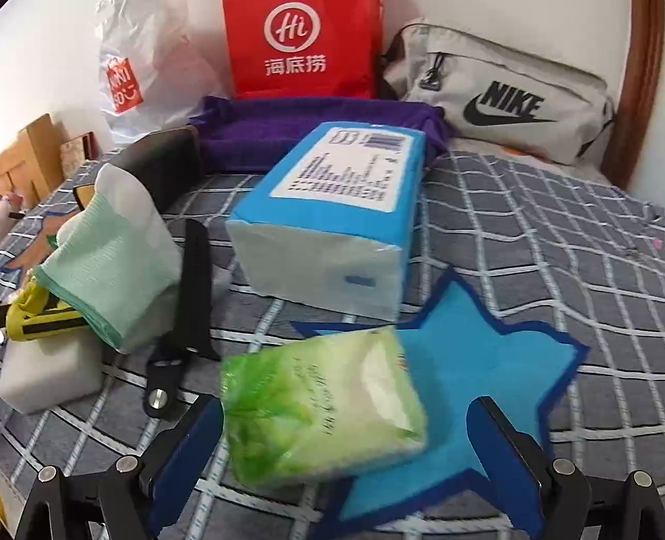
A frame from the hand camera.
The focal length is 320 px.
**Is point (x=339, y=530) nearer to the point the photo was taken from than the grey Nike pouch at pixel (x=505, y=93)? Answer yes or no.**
Yes

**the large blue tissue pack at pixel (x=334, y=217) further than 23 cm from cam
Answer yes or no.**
No

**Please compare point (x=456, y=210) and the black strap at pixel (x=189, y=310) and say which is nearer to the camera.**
The closer one is the black strap at pixel (x=189, y=310).

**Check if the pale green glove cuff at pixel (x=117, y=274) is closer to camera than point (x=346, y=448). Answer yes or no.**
No

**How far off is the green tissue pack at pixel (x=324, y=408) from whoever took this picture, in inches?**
Estimated at 4.1 in.

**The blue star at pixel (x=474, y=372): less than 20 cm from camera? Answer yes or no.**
Yes

